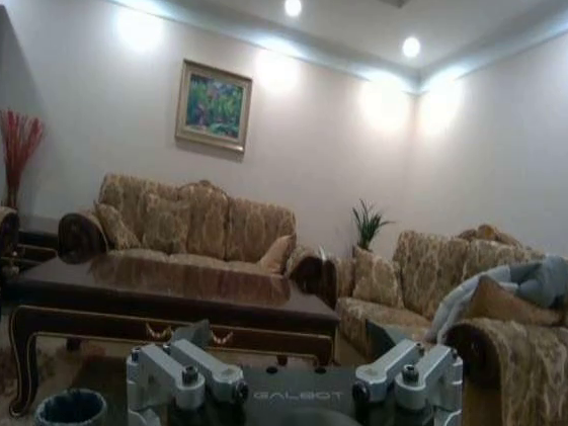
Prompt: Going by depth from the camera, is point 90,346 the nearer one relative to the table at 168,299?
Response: No.

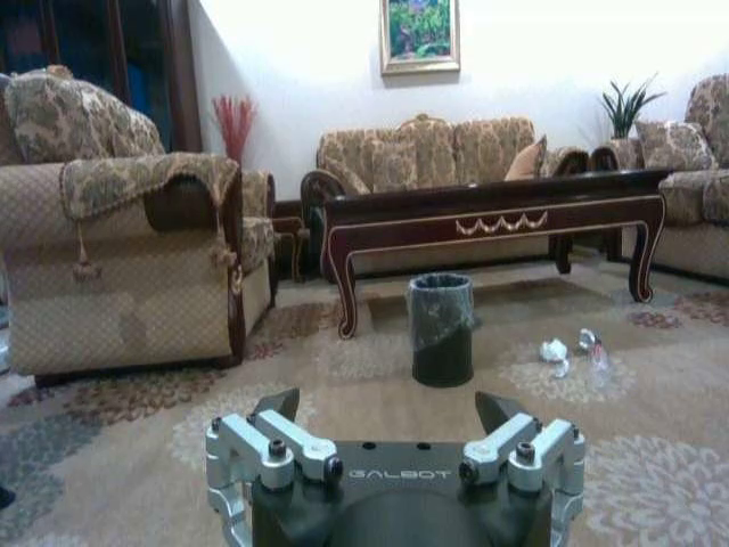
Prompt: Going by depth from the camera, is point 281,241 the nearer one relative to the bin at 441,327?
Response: No.

